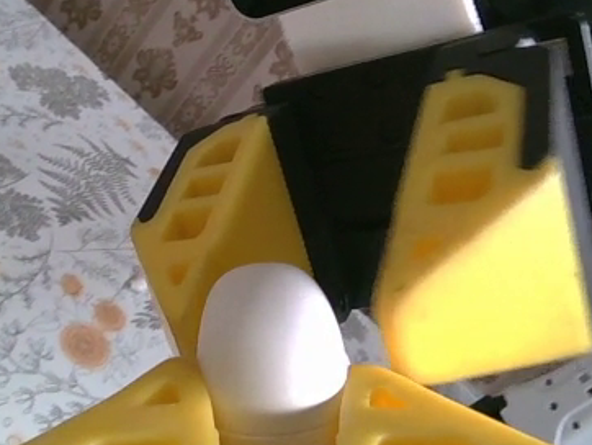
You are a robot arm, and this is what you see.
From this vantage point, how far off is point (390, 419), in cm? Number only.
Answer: 7.6
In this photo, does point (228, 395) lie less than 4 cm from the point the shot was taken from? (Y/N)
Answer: N.
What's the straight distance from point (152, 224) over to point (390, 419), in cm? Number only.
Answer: 7.7
